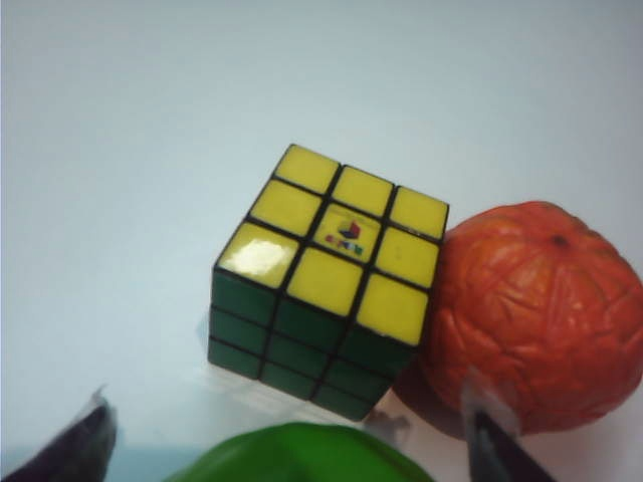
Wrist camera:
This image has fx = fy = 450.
- I'm checking: the surface at x=37, y=18 further than 110 mm from the camera?
- Yep
- I'm checking: the surface at x=287, y=119 further than 360 mm from the camera?
- Nope
- I'm checking: the surface at x=445, y=300 further than 200 mm from the camera?
- Nope
- I'm checking: the surface at x=386, y=42 further than 160 mm from the camera?
- Yep
